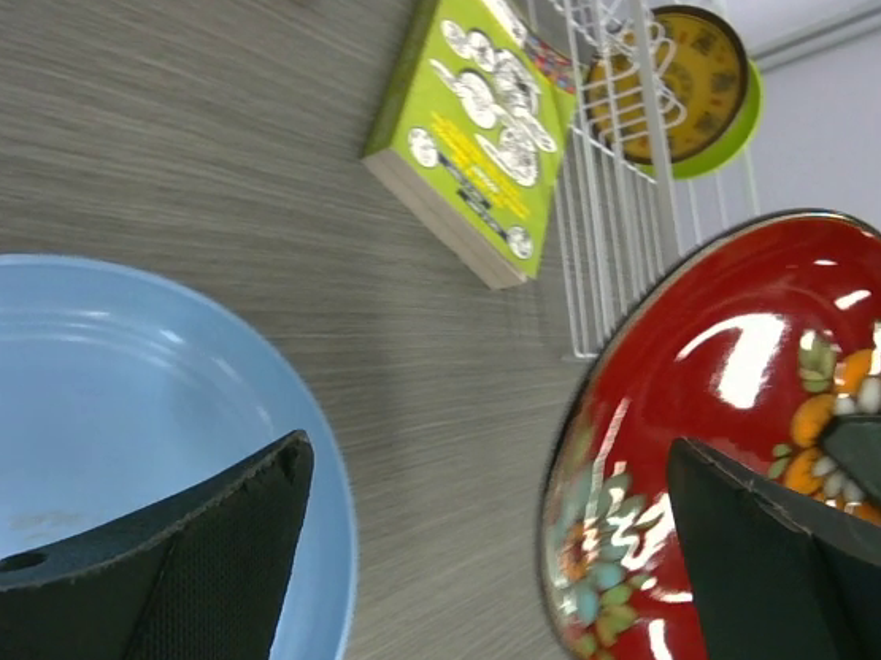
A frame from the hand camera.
To set a sponge in the opposite half of the image from the red plate located at (x=789, y=326), should the robot put it in the left or right half?
A) left B) right
A)
For a person standing where the camera is and facing the same way, which hand, left or right, is nearer to the blue plate located at (x=137, y=383)?
A) left B) right
A)
